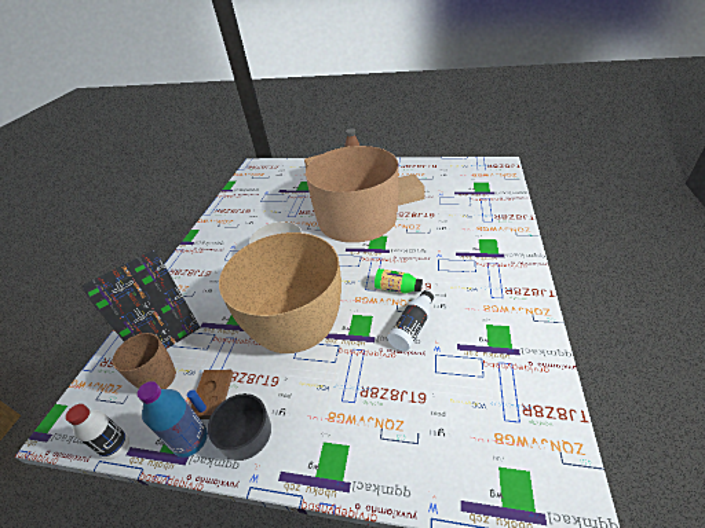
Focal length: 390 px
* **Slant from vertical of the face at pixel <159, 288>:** 0 degrees
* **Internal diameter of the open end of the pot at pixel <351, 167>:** 24cm
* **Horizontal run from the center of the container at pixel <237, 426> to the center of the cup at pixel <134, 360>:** 24cm
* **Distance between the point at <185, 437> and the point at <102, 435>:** 14cm
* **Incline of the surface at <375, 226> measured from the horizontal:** 85 degrees
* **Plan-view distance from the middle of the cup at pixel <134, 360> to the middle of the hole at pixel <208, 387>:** 13cm
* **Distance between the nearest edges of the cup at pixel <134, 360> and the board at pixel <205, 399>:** 6cm
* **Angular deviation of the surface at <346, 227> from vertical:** 4 degrees
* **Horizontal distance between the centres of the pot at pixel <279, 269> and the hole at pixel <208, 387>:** 22cm
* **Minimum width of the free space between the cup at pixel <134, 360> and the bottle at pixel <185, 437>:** 9cm
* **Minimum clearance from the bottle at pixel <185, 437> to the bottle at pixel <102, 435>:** 8cm
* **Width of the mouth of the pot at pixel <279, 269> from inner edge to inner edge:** 24cm
